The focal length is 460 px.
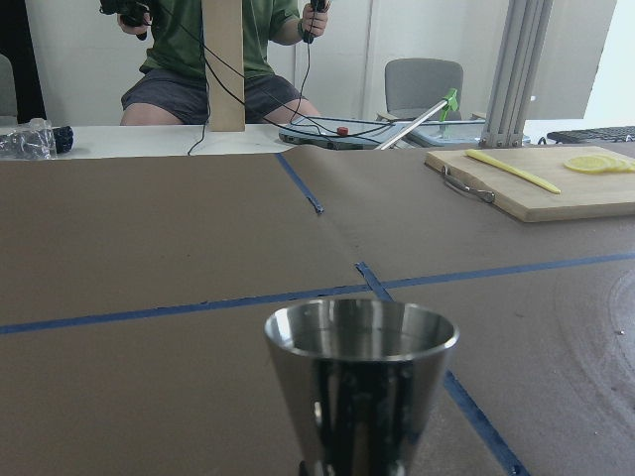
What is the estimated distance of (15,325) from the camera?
1.005 feet

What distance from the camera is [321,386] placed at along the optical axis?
0.500ft

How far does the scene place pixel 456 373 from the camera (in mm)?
284

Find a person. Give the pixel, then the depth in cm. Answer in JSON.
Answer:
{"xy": [177, 50], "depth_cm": 147.5}

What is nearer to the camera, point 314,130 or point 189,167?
point 189,167

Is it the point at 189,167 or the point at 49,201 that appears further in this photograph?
the point at 189,167

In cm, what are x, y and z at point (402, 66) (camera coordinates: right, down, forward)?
(42.1, -86.8, 230.4)

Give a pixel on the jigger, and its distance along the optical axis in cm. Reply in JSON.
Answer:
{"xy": [359, 382], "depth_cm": 14.7}

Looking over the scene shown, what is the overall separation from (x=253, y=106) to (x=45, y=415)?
1.39 metres

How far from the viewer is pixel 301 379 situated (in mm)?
157

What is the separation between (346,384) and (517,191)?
1.534ft

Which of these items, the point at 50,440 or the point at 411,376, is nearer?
the point at 411,376

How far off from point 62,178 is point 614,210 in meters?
0.66

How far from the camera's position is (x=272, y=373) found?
10.89 inches

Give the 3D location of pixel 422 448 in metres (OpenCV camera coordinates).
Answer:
(0.052, 0.105, 0.232)

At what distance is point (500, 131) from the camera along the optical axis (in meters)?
0.78

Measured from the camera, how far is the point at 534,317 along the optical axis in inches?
13.45

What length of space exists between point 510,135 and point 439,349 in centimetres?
72.4

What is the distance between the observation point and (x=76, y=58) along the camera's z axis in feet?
7.07
